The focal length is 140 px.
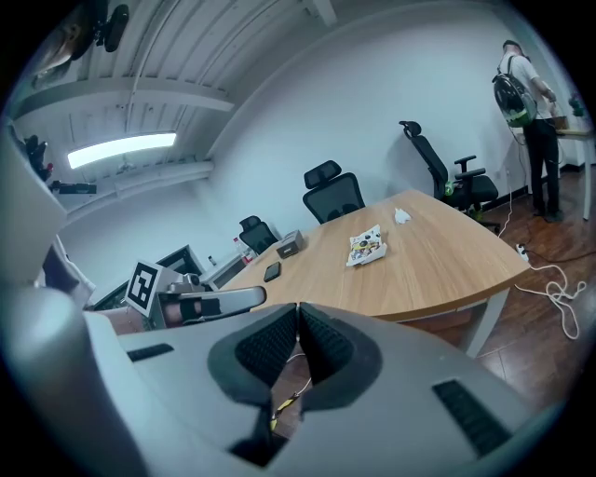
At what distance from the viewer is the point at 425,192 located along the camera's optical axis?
1202 mm

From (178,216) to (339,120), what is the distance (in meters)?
3.04

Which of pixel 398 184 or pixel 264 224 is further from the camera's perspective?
pixel 264 224

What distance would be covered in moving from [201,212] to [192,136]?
1.49 meters

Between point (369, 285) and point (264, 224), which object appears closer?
point (369, 285)

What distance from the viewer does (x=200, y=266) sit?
233.5 centimetres

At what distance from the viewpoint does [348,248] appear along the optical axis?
1.608ft

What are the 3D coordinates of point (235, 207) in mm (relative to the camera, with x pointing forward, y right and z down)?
(2424, -1152, -537)

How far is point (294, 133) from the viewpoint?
5.032 feet

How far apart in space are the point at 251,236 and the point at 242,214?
2.500ft

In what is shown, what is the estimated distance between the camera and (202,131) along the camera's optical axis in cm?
186.4

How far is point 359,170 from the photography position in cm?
143.6

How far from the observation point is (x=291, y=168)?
174.3cm

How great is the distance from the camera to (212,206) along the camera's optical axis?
265.1 centimetres

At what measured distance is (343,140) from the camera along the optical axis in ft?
4.49

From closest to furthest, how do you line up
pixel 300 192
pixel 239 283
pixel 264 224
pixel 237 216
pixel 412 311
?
pixel 412 311 < pixel 239 283 < pixel 300 192 < pixel 264 224 < pixel 237 216

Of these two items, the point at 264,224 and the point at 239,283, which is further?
the point at 264,224

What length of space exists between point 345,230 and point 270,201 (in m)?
1.63

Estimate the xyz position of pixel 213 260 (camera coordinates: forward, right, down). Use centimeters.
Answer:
(247.4, -163.4, 46.1)

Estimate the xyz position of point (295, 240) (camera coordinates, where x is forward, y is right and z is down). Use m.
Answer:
(0.736, -0.013, 0.022)

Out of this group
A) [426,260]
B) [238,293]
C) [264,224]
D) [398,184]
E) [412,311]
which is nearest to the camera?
[238,293]

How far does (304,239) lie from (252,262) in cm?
43.6

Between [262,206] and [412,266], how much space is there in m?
2.16
